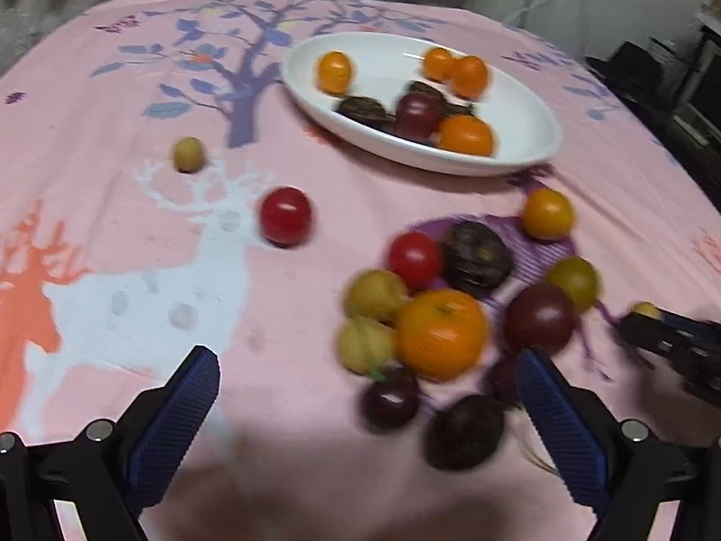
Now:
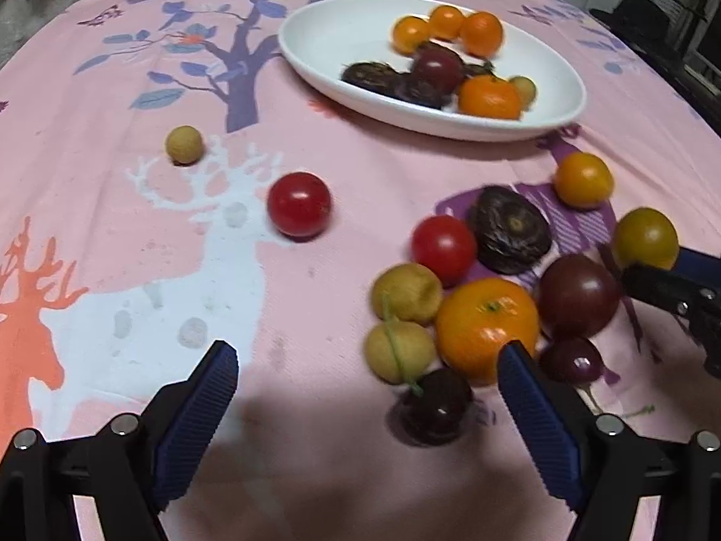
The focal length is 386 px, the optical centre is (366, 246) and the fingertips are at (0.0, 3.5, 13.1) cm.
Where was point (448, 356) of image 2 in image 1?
[405, 352]
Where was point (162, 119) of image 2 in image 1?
[169, 128]
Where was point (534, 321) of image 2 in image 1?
[485, 328]
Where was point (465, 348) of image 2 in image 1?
[420, 345]
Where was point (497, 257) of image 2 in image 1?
[463, 278]
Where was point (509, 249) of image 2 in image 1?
[474, 272]
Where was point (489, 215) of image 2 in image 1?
[459, 247]
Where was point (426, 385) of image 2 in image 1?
[389, 377]
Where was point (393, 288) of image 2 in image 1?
[362, 291]
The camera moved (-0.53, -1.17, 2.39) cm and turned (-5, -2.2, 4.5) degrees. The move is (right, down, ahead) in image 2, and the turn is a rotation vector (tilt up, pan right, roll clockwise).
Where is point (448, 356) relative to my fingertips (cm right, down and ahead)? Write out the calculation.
In image 1: (405, 352)
Lens distortion: small
Without the rotation = (405, 352) rotated by (5, 2.2, -4.5) degrees = (426, 313)
Disparity in y = 313 - 356 = -43 px
Pixels from centre = 313 - 246 = 67 px
Depth = (focal length * move down - pixels from centre * move ahead) / disparity = (386 * (-1.17) - 67 * 2.39) / (-43) = (-451.62 - 160.13) / (-43) = -611.75 / (-43) = 14.2 cm
Right of the camera: about 3.2 cm
Down from the camera: about 4.2 cm
From the fingertips = (right, down, depth) - fingertips = (3.2, 4.2, 14.2) - (0.0, 3.5, 13.1) = (3.2, 0.7, 1.1) cm
Is that point where the fingertips would close? maybe
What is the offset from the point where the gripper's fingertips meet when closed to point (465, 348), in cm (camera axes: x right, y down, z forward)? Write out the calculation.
In image 1: (420, 345)
Lens distortion: small
Without the rotation = (420, 345) rotated by (5, 2.2, -4.5) degrees = (440, 305)
Disparity in y = 305 - 348 = -43 px
Pixels from centre = 305 - 246 = 59 px
Depth = (focal length * move down - pixels from centre * move ahead) / disparity = (386 * (-1.17) - 59 * 2.39) / (-43) = (-451.62 - 141.01) / (-43) = -592.63 / (-43) = 13.8 cm
Right of the camera: about 3.7 cm
Down from the camera: about 3.8 cm
From the fingertips = (right, down, depth) - fingertips = (3.7, 3.8, 13.8) - (0.0, 3.5, 13.1) = (3.7, 0.3, 0.7) cm
Is that point where the fingertips would close? maybe
